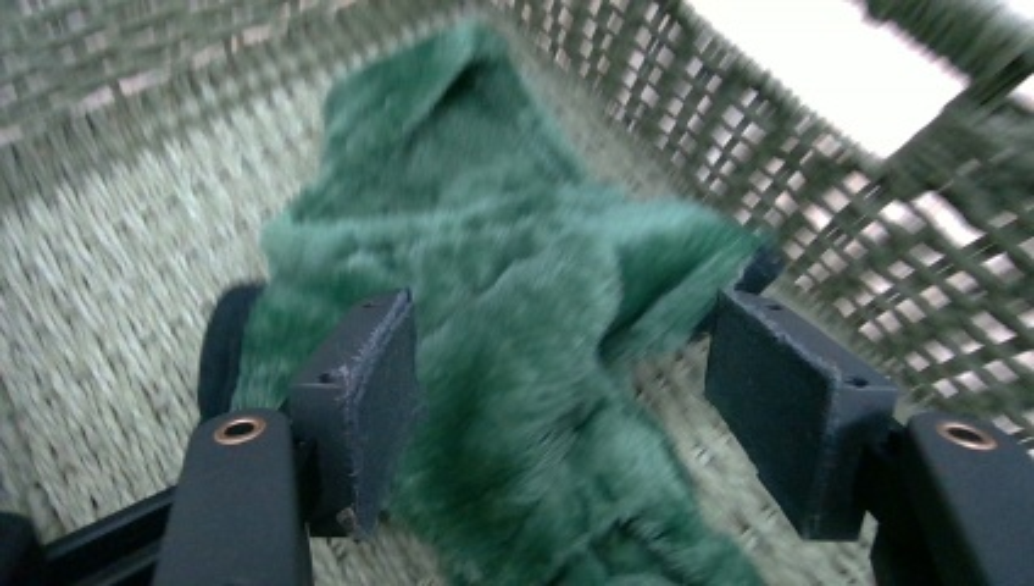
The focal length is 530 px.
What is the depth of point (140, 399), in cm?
18.4
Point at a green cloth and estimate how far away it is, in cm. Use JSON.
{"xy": [564, 277], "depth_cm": 13.3}
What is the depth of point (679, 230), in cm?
14.0
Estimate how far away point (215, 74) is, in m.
0.244
